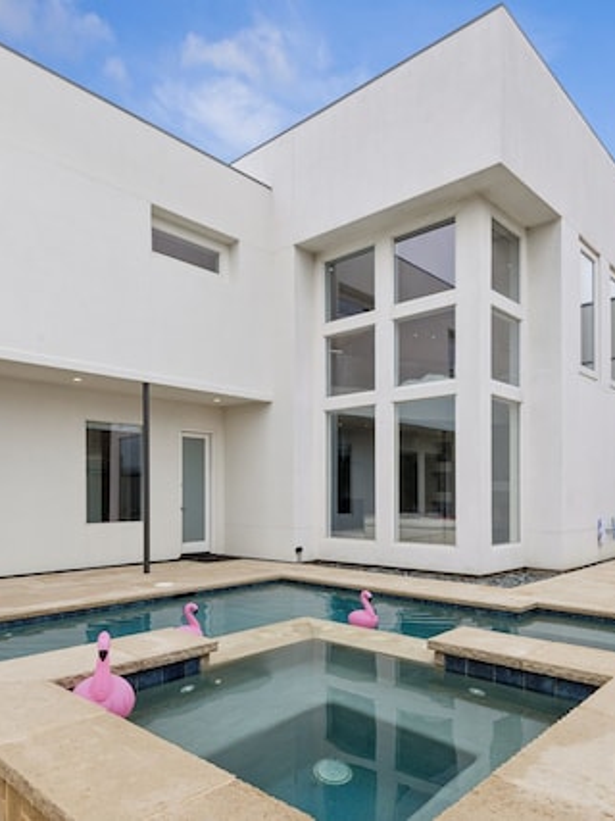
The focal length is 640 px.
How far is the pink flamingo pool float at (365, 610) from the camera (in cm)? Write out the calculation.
Edges: (363, 589), (363, 627)
Real span ~ 36.4 cm
Span in pixels = 627 - 589 = 38 px
Depth = focal length * real span / span in pixels = 640 * 36.4 / 38 = 613.1 cm
